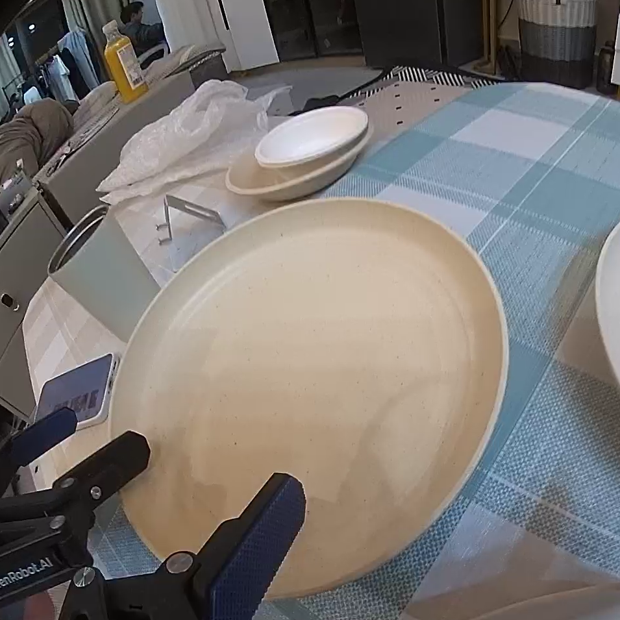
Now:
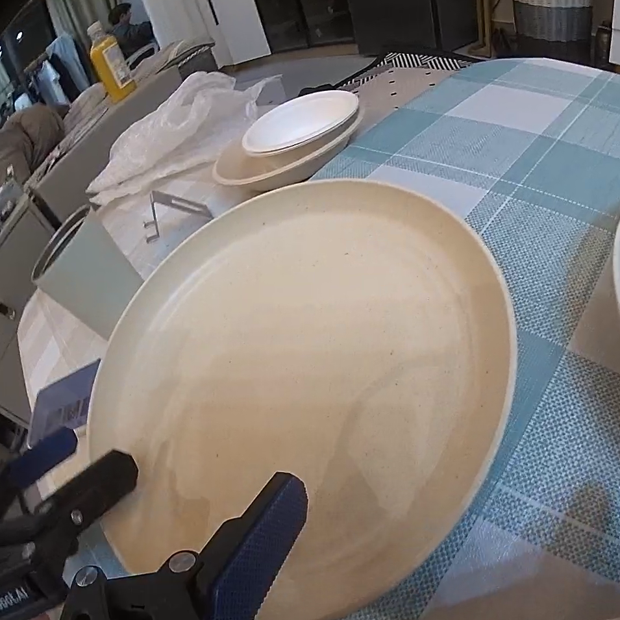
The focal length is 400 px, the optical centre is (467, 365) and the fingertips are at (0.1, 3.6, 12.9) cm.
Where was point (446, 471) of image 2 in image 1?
[444, 459]
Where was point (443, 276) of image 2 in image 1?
[445, 290]
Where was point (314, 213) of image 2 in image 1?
[328, 229]
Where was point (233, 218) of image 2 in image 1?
[251, 229]
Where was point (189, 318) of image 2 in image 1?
[207, 320]
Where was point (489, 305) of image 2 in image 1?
[486, 317]
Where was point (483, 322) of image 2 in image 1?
[480, 332]
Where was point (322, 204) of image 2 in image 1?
[336, 221]
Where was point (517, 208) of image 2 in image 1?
[513, 230]
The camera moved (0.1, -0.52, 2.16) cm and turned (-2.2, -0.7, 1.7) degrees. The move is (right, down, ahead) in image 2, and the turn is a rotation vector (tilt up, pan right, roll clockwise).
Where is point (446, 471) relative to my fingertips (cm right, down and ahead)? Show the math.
In image 1: (444, 459)
Lens distortion: small
Corrected for the turn = (444, 459) rotated by (2.2, 0.7, -1.7) degrees = (452, 443)
Disparity in y = 443 - 471 = -28 px
Pixels from centre = 443 - 365 = 78 px
Depth = (focal length · move down - pixels from centre · move ahead) / disparity = (400 · (-0.52) - 78 · 2.16) / (-28) = (-208 - 168.48) / (-28) = -376.48 / (-28) = 13.4 cm
Right of the camera = (x - centre x) · depth / focal length = (446 - 467) · 13.4 / 400 = -0.7 cm
Down from the camera = (y - centre y) · depth / focal length = (471 - 365) · 13.4 / 400 = 3.6 cm
Offset = (right, down, depth) - fingertips = (-0.7, 3.6, 13.4) - (0.1, 3.6, 12.9) = (-0.8, 0.0, 0.5) cm
Would the fingertips close on that exact spot? yes
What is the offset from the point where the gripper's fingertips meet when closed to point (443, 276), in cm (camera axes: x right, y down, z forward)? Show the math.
In image 1: (445, 290)
Lens distortion: small
Corrected for the turn = (445, 290) rotated by (2.2, 0.7, -1.7) degrees = (447, 275)
Disparity in x = 447 - 443 = 4 px, too small to triangulate
Depth by eye ≈ 18.0 cm
Right of the camera = (x - centre x) · depth / focal length = (443 - 467) · 18.0 / 400 = -1.1 cm
Down from the camera = (y - centre y) · depth / focal length = (276 - 365) · 18.0 / 400 = -4.0 cm
Offset = (right, down, depth) - fingertips = (-1.1, -4.0, 18.0) - (0.1, 3.6, 12.9) = (-1.2, -7.6, 5.1) cm
Would the fingertips close on that exact spot? no
